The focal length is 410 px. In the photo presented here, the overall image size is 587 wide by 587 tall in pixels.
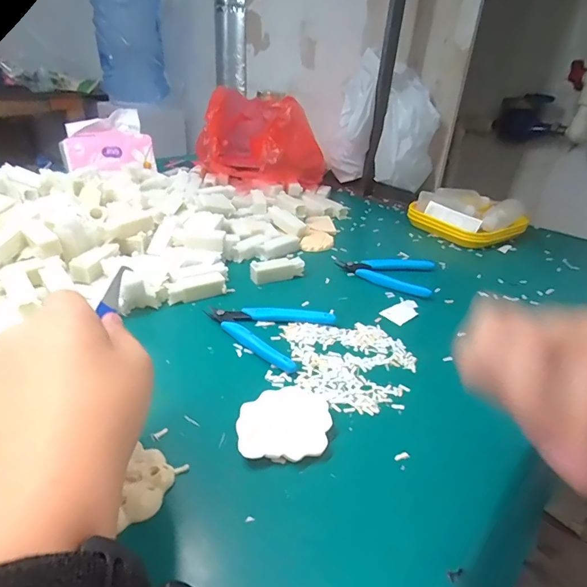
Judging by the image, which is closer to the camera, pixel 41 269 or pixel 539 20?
pixel 41 269

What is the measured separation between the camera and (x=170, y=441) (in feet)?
0.900

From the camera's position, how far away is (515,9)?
82.6 cm

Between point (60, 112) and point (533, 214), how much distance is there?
7.198ft

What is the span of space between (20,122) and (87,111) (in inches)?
12.16

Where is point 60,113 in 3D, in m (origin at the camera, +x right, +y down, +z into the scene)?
(-1.168, -0.903, 2.113)

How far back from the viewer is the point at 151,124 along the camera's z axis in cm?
172.3

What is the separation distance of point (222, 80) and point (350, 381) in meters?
1.192

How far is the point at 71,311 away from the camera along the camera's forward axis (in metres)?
0.204

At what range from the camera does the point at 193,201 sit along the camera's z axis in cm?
56.4

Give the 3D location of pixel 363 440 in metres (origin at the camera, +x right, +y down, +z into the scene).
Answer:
(0.048, 0.102, 0.281)

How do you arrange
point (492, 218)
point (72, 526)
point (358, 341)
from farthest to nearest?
point (492, 218), point (358, 341), point (72, 526)

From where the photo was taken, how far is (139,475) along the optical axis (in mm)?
242

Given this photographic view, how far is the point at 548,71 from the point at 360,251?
0.730 m

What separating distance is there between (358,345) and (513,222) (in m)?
0.392

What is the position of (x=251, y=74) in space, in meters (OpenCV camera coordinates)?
(-0.102, -0.533, 1.018)

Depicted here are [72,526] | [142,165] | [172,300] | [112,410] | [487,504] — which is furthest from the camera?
[142,165]

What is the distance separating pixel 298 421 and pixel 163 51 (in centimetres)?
171.3

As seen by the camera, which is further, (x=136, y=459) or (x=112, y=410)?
(x=136, y=459)

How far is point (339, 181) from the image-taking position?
0.837 meters

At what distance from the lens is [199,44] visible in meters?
1.562

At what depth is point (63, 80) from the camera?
7.197 feet
